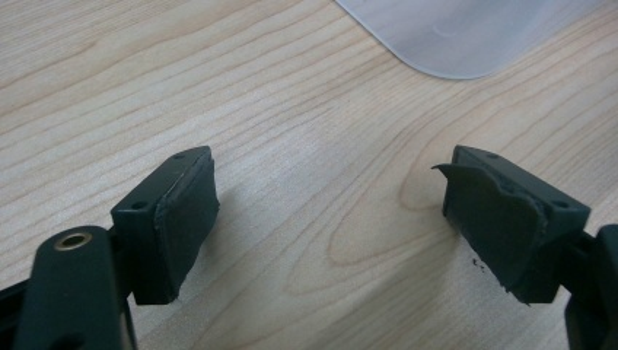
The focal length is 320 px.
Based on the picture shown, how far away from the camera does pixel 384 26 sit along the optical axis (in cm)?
14.0

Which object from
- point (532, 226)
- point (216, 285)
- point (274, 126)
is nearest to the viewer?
point (532, 226)

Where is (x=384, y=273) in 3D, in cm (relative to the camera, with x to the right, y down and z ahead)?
(2.4, 3.1, 10.0)

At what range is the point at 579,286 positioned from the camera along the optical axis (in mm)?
64

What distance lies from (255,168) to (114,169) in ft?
0.17

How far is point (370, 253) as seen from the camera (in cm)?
10.2

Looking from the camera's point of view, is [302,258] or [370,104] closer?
[302,258]

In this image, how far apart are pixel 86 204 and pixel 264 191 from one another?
0.06 meters

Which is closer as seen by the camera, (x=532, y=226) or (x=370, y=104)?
(x=532, y=226)

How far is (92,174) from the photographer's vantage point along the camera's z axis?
0.11m

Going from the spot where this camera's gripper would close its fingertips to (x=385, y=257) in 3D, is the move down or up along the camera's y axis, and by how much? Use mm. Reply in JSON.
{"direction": "down", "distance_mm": 24}

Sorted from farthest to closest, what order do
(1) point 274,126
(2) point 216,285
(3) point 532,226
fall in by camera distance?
1. (1) point 274,126
2. (2) point 216,285
3. (3) point 532,226

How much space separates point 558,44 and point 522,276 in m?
0.12

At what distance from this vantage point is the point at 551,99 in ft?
0.42

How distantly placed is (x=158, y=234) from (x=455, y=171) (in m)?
0.08

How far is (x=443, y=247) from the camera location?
0.338 feet

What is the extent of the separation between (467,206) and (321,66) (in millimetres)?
80

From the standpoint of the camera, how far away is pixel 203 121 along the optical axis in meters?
0.12

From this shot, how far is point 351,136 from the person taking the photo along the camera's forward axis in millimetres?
119

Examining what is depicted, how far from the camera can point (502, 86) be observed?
0.13 m

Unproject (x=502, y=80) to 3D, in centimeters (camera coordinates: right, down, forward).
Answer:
(8.0, -3.9, 13.1)

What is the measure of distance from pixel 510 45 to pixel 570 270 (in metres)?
0.11

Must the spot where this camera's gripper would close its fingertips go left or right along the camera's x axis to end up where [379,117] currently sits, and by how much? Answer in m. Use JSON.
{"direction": "right", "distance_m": 0.017}

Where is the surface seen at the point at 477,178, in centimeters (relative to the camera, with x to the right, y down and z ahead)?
(4.4, 0.1, 8.2)

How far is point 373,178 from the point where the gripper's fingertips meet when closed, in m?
0.01

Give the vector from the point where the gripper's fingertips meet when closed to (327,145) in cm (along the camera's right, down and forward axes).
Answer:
(-0.3, -1.3, 0.6)

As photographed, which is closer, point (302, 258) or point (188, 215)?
point (188, 215)
